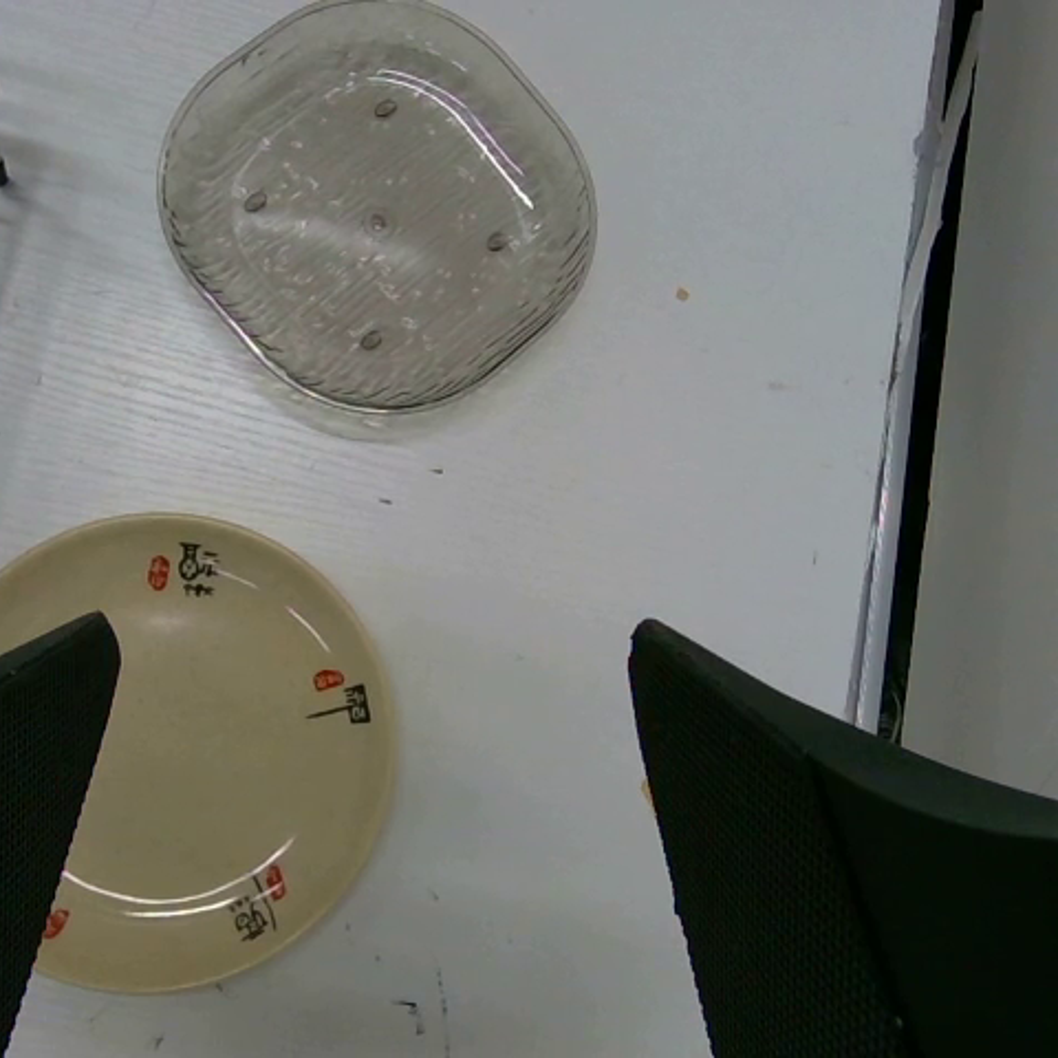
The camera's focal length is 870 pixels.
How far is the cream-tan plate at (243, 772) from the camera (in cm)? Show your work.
Physical size ≈ 15.3 cm
Edge pixels: (97, 523), (263, 958)
Apparent size = √((263 − 97)² + (958 − 523)²) = 466 px
Depth = focal length × physical size / apparent size = 870 × 15.3 / 466 = 28.6 cm
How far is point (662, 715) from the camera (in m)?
0.131
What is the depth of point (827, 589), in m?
0.336
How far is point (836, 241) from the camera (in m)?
0.351
